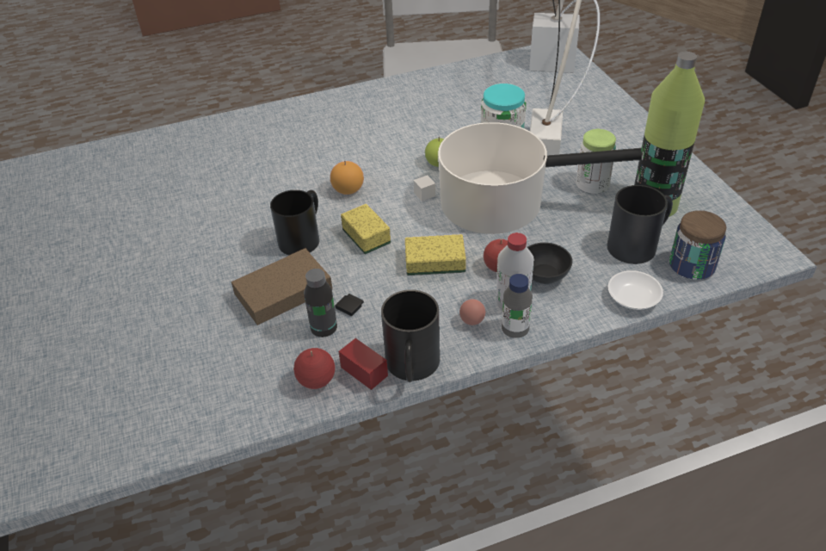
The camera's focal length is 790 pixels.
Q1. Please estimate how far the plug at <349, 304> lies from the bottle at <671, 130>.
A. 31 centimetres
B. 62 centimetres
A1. B.

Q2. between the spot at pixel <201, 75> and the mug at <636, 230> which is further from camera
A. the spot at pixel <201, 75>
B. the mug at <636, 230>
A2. A.

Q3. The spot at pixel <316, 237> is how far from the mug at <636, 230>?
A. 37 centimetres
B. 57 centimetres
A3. B.

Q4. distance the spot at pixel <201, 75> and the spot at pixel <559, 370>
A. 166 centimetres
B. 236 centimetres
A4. B.

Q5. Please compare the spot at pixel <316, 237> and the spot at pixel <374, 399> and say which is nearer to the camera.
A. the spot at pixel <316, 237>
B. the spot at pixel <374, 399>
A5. B.

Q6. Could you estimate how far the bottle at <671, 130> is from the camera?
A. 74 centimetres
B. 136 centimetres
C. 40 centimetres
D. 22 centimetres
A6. B.

